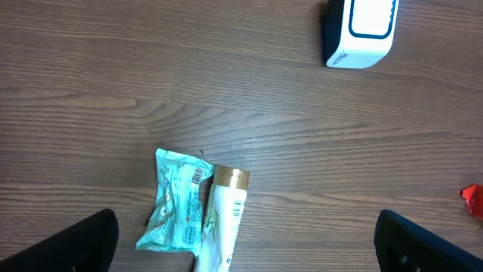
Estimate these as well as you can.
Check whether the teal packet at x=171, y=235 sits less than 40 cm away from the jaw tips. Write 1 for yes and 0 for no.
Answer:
1
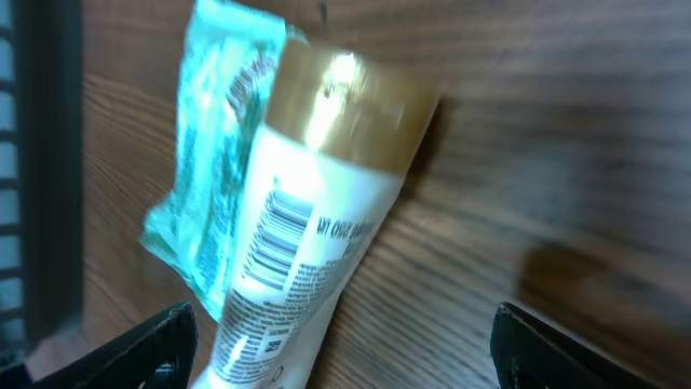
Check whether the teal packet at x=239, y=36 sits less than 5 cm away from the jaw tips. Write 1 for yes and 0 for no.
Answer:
0
